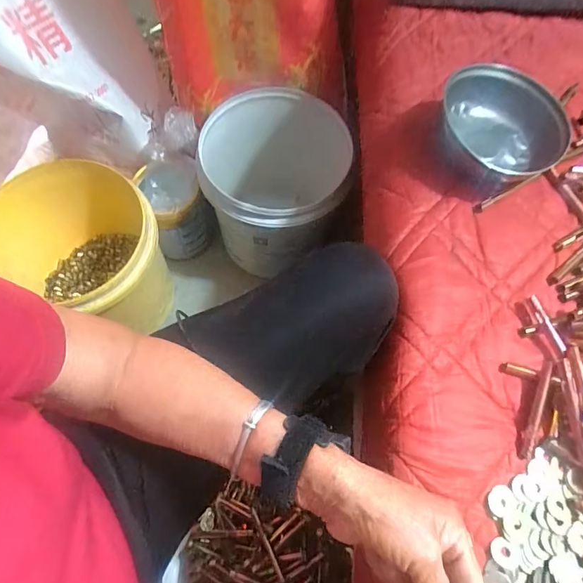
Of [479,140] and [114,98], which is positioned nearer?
[479,140]

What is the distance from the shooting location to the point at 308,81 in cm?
83.7

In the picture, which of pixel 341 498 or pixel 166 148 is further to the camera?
pixel 166 148

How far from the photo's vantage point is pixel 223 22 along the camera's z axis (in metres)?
0.800

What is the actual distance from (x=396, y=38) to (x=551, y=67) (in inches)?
7.99

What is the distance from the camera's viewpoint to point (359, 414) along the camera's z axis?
38.4 centimetres

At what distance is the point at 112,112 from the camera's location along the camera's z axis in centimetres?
82.2

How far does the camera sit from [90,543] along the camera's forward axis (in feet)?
0.901

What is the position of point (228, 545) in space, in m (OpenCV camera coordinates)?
(-0.092, 0.372, 0.555)

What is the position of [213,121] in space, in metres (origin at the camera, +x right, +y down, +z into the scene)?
(-0.145, -0.309, 0.773)

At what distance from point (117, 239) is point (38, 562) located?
2.567 feet

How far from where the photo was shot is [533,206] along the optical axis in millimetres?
461

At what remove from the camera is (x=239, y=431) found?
290mm

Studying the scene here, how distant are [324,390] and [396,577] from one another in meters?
0.166

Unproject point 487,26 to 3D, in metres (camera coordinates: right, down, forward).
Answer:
(0.255, -0.342, 0.567)

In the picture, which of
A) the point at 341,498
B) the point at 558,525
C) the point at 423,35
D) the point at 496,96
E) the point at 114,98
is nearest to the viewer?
the point at 341,498

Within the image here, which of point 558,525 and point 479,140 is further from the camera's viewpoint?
point 479,140

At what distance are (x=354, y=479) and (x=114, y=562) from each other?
199 millimetres

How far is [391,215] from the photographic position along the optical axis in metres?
0.471

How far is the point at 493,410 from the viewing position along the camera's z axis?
1.215 feet

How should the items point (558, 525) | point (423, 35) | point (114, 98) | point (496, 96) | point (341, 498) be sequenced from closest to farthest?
point (341, 498) → point (558, 525) → point (496, 96) → point (423, 35) → point (114, 98)

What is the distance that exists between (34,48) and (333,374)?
804 mm

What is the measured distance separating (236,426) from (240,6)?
2.352ft
